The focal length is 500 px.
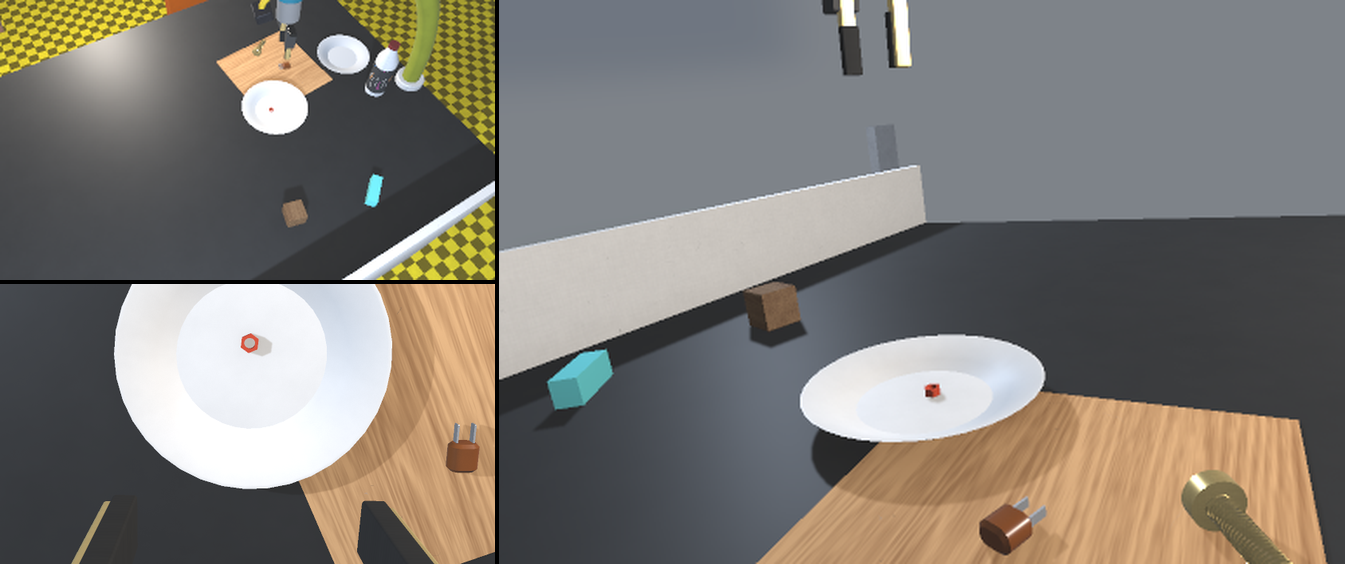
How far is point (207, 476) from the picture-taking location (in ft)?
1.286

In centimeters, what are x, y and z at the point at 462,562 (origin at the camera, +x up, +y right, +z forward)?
(-11.9, 18.4, 43.9)

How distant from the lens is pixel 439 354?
0.389 metres

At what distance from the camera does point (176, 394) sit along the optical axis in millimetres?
390

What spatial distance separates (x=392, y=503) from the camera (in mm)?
424

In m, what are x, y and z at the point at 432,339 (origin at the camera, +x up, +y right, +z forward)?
(0.065, 0.142, 0.386)

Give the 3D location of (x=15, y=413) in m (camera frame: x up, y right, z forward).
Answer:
(0.009, -0.193, 0.404)

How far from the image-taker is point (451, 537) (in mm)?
432

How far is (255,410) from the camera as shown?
0.397m

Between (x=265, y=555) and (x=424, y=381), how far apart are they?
197 mm

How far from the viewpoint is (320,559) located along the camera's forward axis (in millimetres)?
440

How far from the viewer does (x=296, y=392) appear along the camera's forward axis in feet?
1.290

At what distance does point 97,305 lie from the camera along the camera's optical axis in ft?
1.246
